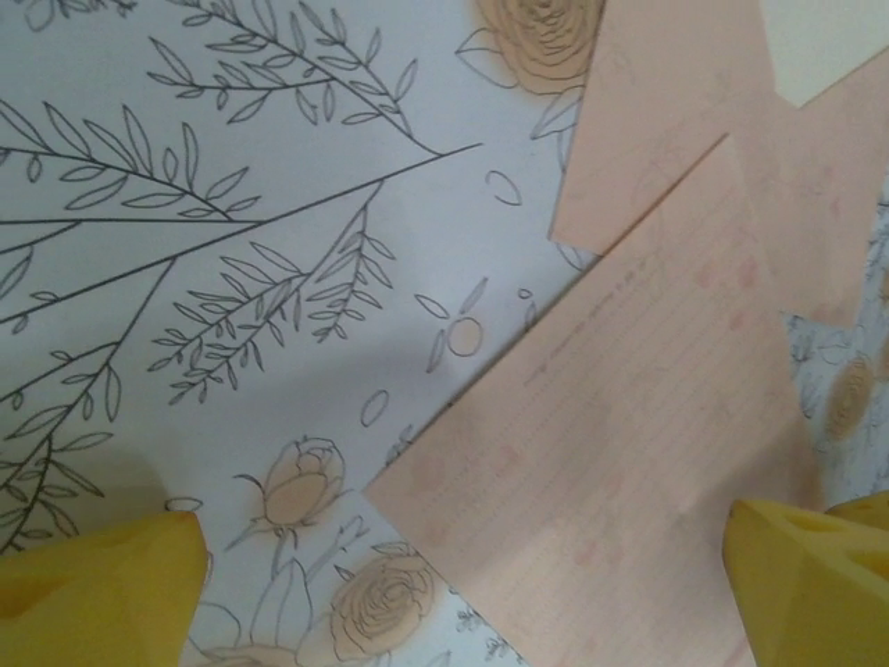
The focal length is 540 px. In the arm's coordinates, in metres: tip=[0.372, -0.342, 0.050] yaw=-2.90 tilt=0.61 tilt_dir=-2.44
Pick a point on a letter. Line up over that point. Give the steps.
Letter: pixel (653, 460)
Where the gripper would land: (386, 470)
Error right in the image ≈ 0.090 m
Error up in the image ≈ -0.020 m
Image right, in the arm's axes = (cos(yaw), sin(yaw)) = (cos(-2.90), sin(-2.90)) = (-0.971, -0.239)
Image up, in the arm's axes = (-sin(yaw), cos(yaw)) = (0.239, -0.971)
Move = error right × image right + error up × image up = 0.090 × (-0.971, -0.239) + (-0.020) × (0.239, -0.971) = (-0.092, -0.002) m
Target = tip + move = (0.372, -0.342) + (-0.092, -0.002) = (0.280, -0.344) m
Distance to move = √((-0.092)² + (-0.002)²) = 0.092 m
Lined up before the move (within 0.02 m)? 0.092 ≥ 0.02, so no
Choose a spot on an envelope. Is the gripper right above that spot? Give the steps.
Envelope: pixel (667, 125)
Where the gripper would land: (386, 470)
Error right in the image ≈ 0.082 m
Error up in the image ≈ 0.078 m
Image right, in the arm's axes = (cos(yaw), sin(yaw)) = (cos(-2.90), sin(-2.90)) = (-0.971, -0.239)
Image up, in the arm's axes = (-sin(yaw), cos(yaw)) = (0.239, -0.971)
Move = error right × image right + error up × image up = 0.082 × (-0.971, -0.239) + 0.078 × (0.239, -0.971) = (-0.061, -0.095) m
Target = tip + move = (0.372, -0.342) + (-0.061, -0.095) = (0.311, -0.437) m
Distance to move = √((-0.061)² + (-0.095)²) = 0.113 m
Lined up (within 0.02 m)? 0.113 ≥ 0.02, so no
